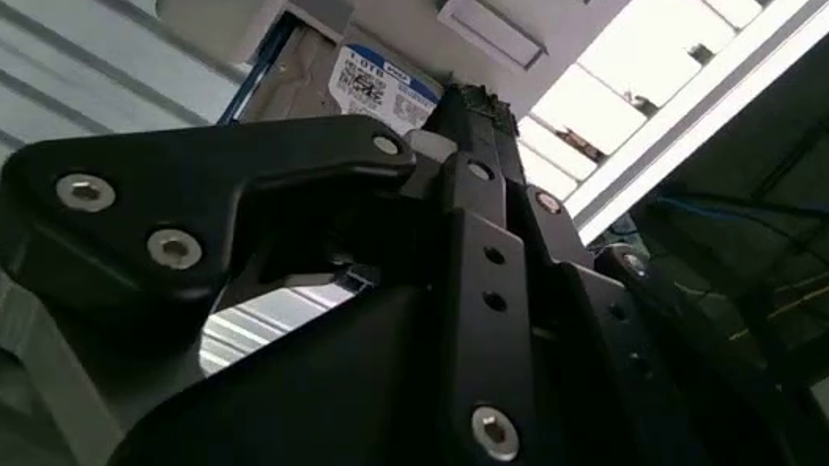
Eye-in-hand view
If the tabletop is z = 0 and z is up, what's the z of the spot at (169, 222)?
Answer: Its height is 24.7 centimetres.
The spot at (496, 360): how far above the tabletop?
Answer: It's 25.4 centimetres up.
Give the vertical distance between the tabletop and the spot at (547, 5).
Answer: It's 0.0 centimetres up.
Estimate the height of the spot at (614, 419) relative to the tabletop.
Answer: Its height is 25.6 centimetres.
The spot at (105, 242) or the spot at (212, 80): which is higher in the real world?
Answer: It's the spot at (105, 242).
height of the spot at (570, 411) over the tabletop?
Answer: It's 25.1 centimetres up.
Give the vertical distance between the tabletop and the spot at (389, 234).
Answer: It's 22.1 centimetres up.
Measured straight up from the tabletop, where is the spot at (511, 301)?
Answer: It's 24.1 centimetres up.
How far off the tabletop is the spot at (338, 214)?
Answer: It's 22.0 centimetres up.
